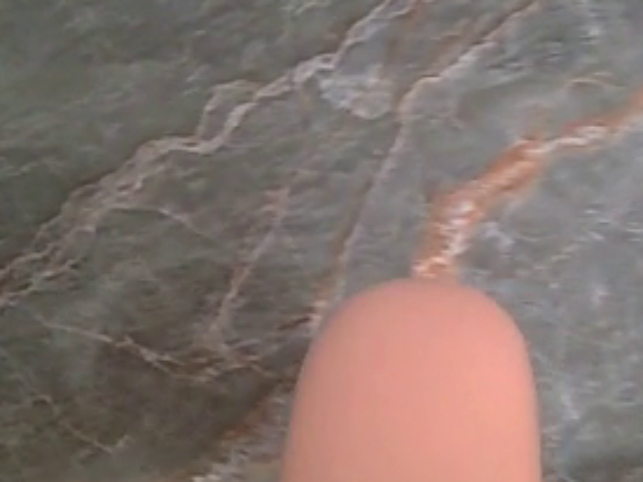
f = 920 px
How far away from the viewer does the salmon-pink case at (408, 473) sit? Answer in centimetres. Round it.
About 6 centimetres
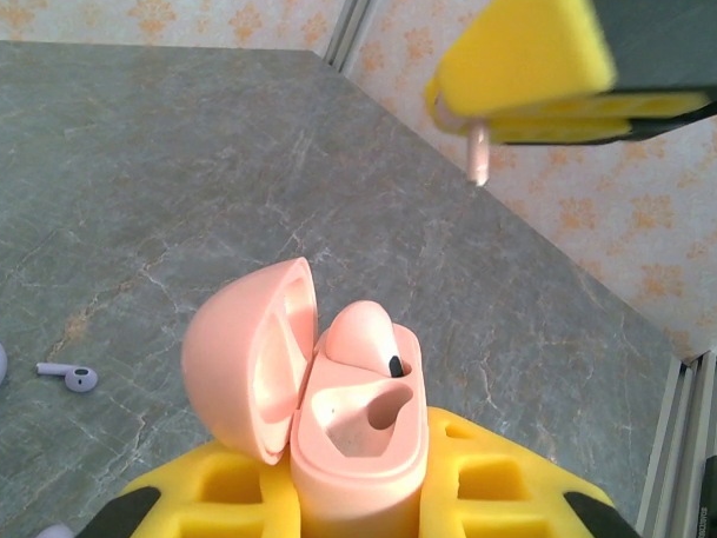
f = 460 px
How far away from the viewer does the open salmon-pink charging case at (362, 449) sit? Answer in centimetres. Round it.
About 7 centimetres
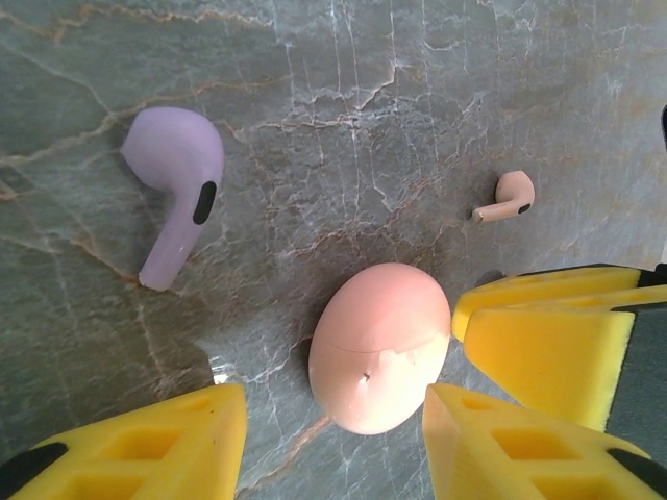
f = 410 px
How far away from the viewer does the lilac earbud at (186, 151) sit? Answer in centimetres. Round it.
About 7 centimetres
